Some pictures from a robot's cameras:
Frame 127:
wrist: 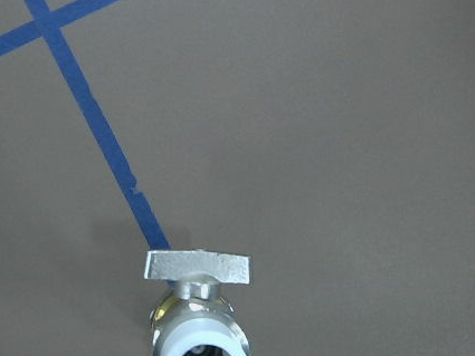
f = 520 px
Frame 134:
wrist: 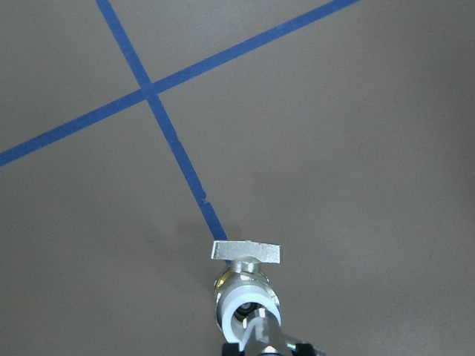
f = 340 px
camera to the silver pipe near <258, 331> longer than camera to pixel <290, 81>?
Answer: No.
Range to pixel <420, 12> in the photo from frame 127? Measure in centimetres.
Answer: 30.4 cm.
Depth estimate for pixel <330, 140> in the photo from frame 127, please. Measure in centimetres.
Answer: 29.4 cm.
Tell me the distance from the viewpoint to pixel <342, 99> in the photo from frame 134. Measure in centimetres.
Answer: 29.6 cm.
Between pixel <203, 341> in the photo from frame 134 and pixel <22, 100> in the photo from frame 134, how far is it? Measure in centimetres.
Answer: 24.4 cm.
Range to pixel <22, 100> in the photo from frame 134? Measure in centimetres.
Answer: 27.6 cm.
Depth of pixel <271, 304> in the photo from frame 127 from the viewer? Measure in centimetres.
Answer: 28.8 cm.
